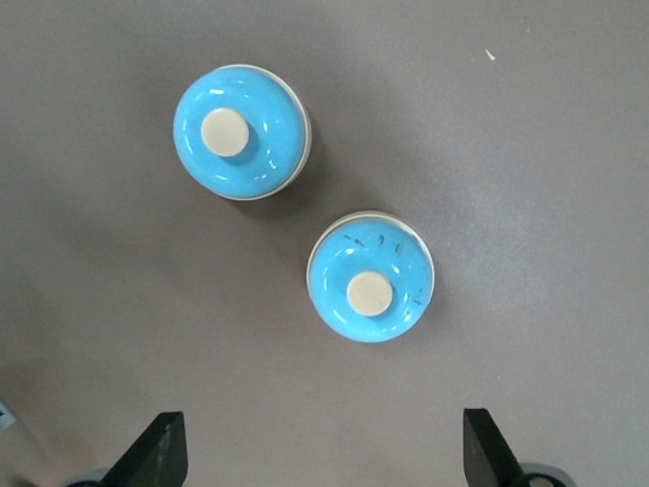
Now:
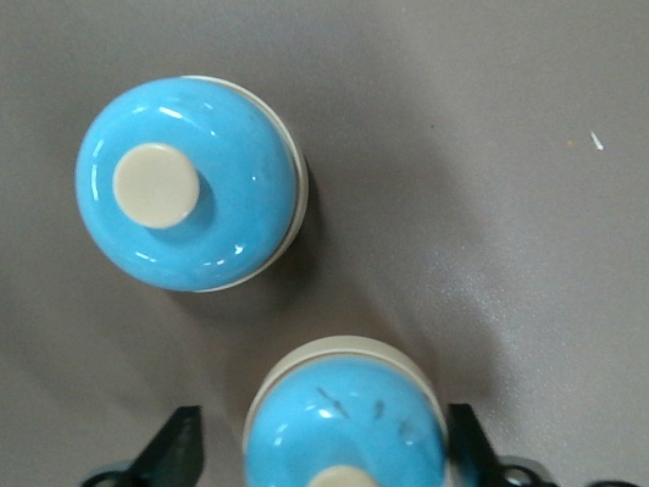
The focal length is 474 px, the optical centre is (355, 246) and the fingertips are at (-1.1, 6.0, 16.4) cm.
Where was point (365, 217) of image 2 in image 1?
[349, 135]
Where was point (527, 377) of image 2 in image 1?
[473, 218]
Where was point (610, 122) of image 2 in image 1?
[496, 40]
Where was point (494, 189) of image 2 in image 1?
[429, 100]
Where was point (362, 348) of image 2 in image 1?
[365, 214]
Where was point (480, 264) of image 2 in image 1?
[429, 151]
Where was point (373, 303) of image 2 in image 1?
[366, 189]
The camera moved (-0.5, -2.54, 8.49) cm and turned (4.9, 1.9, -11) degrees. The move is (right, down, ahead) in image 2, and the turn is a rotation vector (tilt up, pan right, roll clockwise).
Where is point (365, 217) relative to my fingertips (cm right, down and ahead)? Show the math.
Match in image 1: (349, 135)
Lens distortion: small
With the camera's turn undone = (349, 135) rotated by (-4.9, -1.9, 11) degrees = (351, 176)
Shift in y = 176 - 217 = -41 px
Pixels from centre = 176 - 246 = -70 px
Depth = (focal length * move down - pixels from centre * move ahead) / shift = (474 * (-2.54) - (-70) * 8.49) / (-41) = (-1203.96 - (-594.3)) / (-41) = -609.66 / (-41) = 14.9 cm
Right of the camera = (x - centre x) * depth / focal length = (365 - 355) * 14.9 / 474 = 0.3 cm
Down from the camera = (y - centre y) * depth / focal length = (217 - 246) * 14.9 / 474 = -0.9 cm
From the fingertips = (right, down, depth) - fingertips = (0.3, -0.9, 14.9) - (-1.1, 6.0, 16.4) = (1.4, -6.9, -1.5) cm
Between the fingers? no
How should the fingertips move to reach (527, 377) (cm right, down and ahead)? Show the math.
Match in image 1: (473, 218)
Lens distortion: small
With the camera's turn undone = (473, 218) rotated by (-4.9, -1.9, 11) degrees = (456, 280)
Shift in y = 280 - 377 = -97 px
Pixels from centre = 280 - 246 = 34 px
Depth = (focal length * move down - pixels from centre * move ahead) / shift = (474 * (-2.54) - 34 * 8.49) / (-97) = (-1203.96 - 288.66) / (-97) = -1492.62 / (-97) = 15.4 cm
Right of the camera = (x - centre x) * depth / focal length = (527 - 355) * 15.4 / 474 = 5.6 cm
Down from the camera = (y - centre y) * depth / focal length = (377 - 246) * 15.4 / 474 = 4.3 cm
From the fingertips = (right, down, depth) - fingertips = (5.6, 4.3, 15.4) - (-1.1, 6.0, 16.4) = (6.7, -1.7, -1.0) cm
Between the fingers? no
